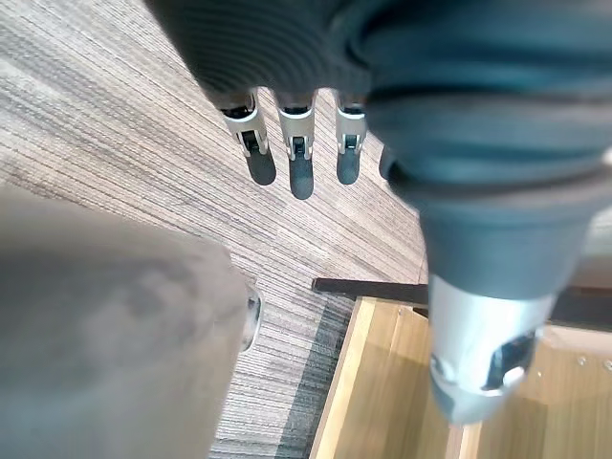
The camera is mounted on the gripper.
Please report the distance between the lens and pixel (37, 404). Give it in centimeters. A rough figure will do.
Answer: The range from the camera to pixel (37, 404) is 11 centimetres.
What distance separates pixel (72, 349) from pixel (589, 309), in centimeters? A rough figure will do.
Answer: The Euclidean distance from pixel (72, 349) to pixel (589, 309) measures 31 centimetres.
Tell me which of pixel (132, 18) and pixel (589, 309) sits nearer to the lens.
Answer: Between pixel (589, 309) and pixel (132, 18), the nearer to the camera turns out to be pixel (589, 309).
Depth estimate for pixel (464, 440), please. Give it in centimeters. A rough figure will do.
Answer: The estimated depth of pixel (464, 440) from the camera is 26 centimetres.
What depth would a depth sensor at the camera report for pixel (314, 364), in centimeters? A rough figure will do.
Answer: The estimated depth of pixel (314, 364) from the camera is 47 centimetres.
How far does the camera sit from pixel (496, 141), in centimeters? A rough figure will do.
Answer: The depth at pixel (496, 141) is 4 centimetres.
